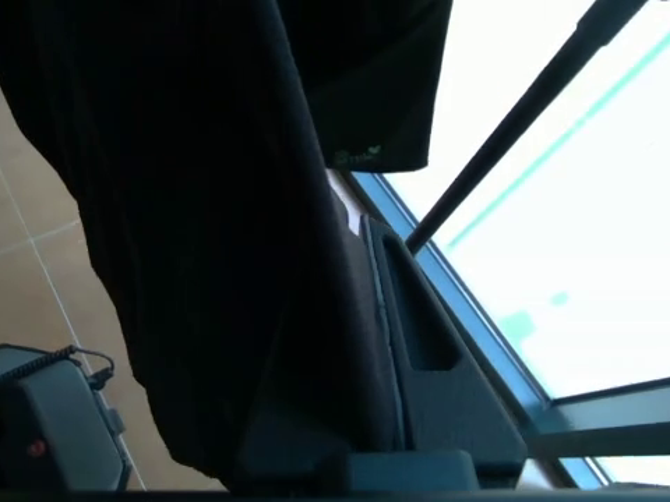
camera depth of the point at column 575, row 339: 1222 mm
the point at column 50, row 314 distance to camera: 1110 mm
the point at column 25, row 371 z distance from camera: 844 mm
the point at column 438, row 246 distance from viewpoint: 1481 mm
